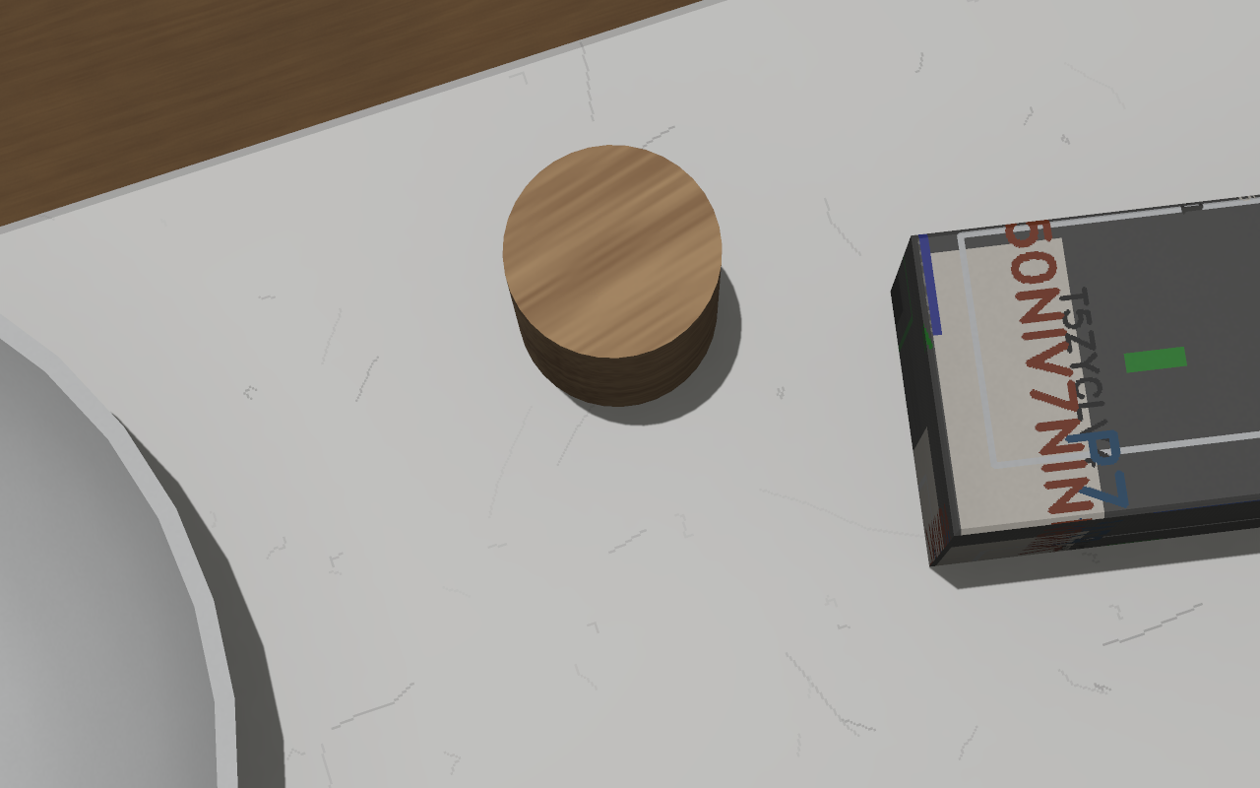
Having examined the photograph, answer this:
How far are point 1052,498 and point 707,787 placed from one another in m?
0.07

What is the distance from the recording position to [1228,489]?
1.206 feet

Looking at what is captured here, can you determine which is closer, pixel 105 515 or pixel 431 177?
pixel 105 515

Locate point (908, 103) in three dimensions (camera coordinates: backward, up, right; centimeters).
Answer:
(-41.9, 4.8, 4.6)

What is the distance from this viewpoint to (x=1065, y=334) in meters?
0.37

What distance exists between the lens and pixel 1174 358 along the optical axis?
37.1cm

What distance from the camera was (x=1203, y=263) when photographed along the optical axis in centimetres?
37.4

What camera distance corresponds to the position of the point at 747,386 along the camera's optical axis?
1.344 feet

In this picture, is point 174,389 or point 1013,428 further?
point 174,389

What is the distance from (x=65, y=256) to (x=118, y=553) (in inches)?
2.32

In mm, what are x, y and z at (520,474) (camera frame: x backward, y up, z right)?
(-407, -13, -18)

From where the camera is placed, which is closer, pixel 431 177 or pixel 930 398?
pixel 930 398

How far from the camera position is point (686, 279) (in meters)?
0.37

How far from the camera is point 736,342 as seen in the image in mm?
411

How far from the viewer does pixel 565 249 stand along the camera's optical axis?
37.5cm

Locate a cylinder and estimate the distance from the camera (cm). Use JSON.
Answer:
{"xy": [614, 274], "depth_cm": 37.4}

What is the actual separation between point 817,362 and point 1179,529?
0.06m

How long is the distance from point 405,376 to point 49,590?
6.6 centimetres
